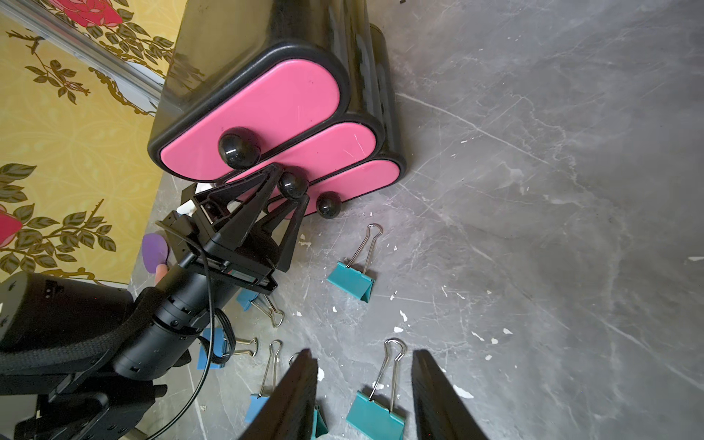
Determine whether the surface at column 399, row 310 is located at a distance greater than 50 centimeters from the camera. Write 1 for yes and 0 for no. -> 0
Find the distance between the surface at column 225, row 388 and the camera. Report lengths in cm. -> Approximately 33.7 centimeters
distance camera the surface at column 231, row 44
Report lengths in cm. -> Approximately 18.3 centimeters
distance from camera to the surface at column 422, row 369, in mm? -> Approximately 82 millimeters
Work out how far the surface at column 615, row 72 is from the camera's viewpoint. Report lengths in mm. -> Approximately 222 millimeters
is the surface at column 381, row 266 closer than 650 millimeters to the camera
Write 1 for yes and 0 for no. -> 1
